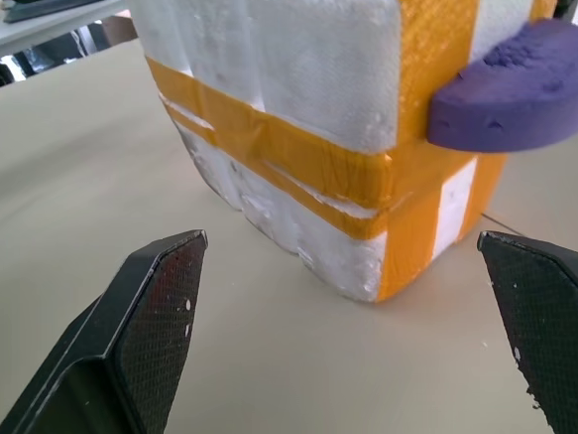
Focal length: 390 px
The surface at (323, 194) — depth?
0.209 meters
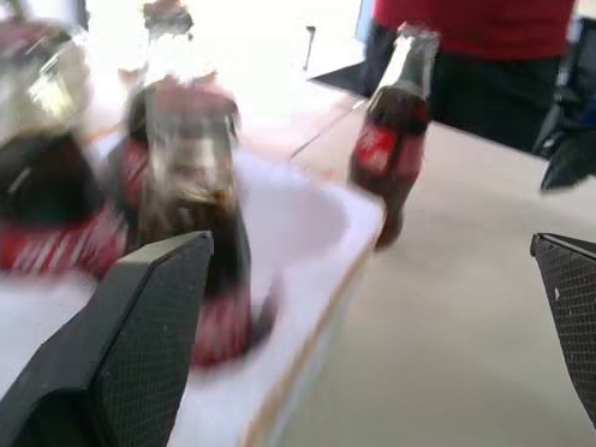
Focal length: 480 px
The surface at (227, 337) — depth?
0.187 meters
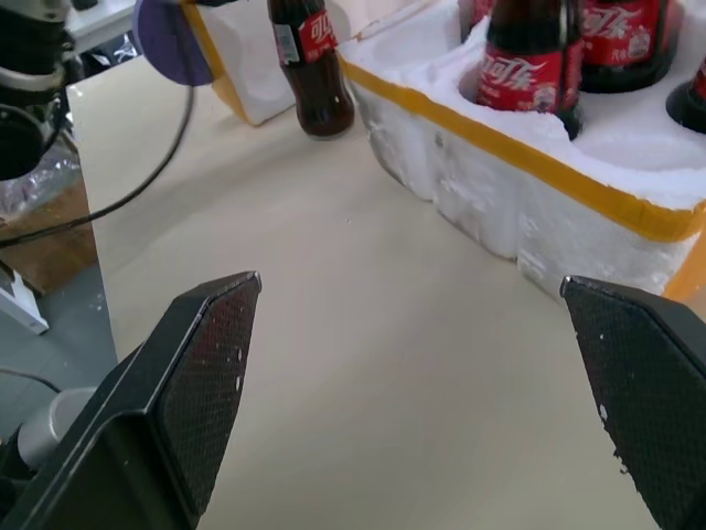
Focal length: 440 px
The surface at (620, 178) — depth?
0.162 meters
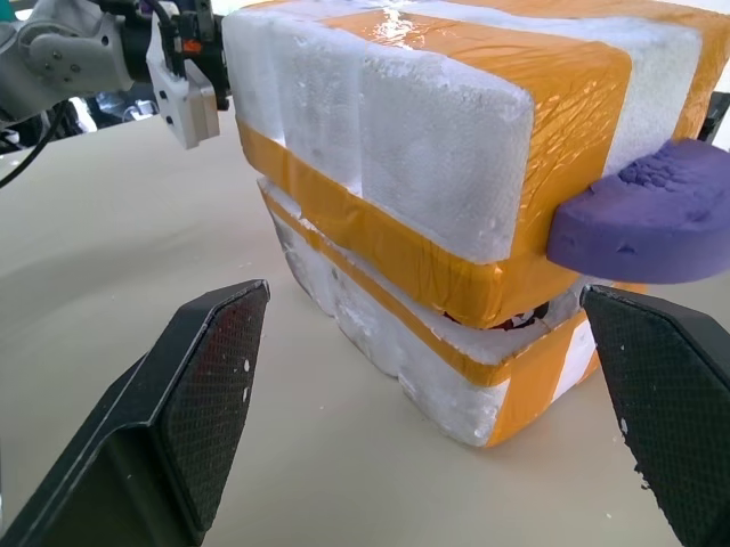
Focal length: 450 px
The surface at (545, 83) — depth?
0.118 meters
